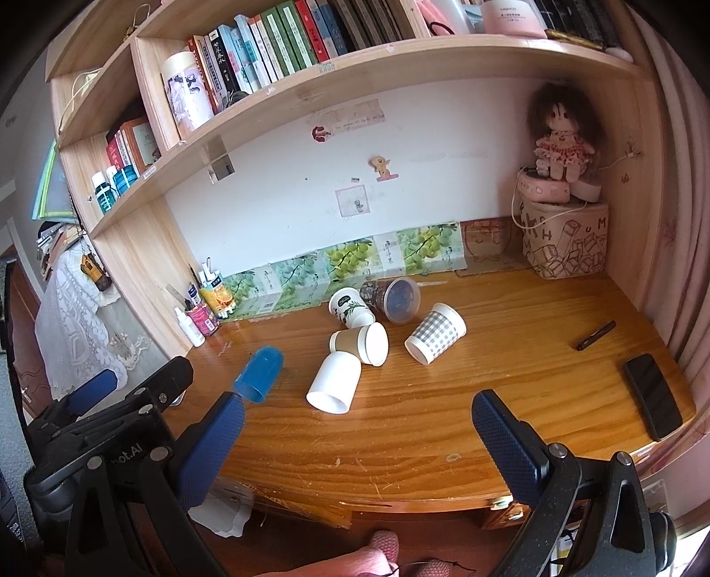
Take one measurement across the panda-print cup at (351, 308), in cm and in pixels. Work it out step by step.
Actual size ≈ 6.2 cm
Edges: (337, 318), (363, 301)
Size in pixels = √((363 - 337)² + (318 - 301)²) = 31 px
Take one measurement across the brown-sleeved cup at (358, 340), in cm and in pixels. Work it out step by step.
Actual size ≈ 6.1 cm
Edges: (355, 327), (363, 363)
Size in pixels = √((363 - 355)² + (363 - 327)²) = 37 px
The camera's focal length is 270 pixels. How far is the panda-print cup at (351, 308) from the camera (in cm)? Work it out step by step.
Depth = focal length × actual size / size in pixels = 270 × 6.2 / 31 = 54.0 cm
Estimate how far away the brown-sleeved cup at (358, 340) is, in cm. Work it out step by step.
Depth = focal length × actual size / size in pixels = 270 × 6.1 / 37 = 44.5 cm
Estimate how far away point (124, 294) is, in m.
0.508
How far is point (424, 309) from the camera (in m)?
0.548
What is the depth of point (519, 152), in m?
0.458
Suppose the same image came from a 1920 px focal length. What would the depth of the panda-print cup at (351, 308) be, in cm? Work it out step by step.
Depth = focal length × actual size / size in pixels = 1920 × 6.2 / 31 = 384.0 cm
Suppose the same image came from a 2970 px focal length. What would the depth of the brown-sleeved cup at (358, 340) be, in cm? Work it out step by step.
Depth = focal length × actual size / size in pixels = 2970 × 6.1 / 37 = 489.6 cm
